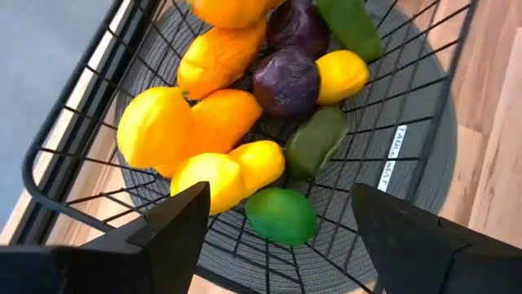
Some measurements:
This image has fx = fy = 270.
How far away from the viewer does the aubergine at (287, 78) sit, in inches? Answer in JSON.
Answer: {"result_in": 8.6}
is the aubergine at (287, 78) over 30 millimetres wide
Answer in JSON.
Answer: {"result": true}
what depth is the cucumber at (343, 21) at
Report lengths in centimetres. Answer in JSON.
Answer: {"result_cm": 24.3}
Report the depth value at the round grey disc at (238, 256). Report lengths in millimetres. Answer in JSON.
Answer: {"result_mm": 267}
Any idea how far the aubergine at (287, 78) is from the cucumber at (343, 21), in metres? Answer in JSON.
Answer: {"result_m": 0.084}
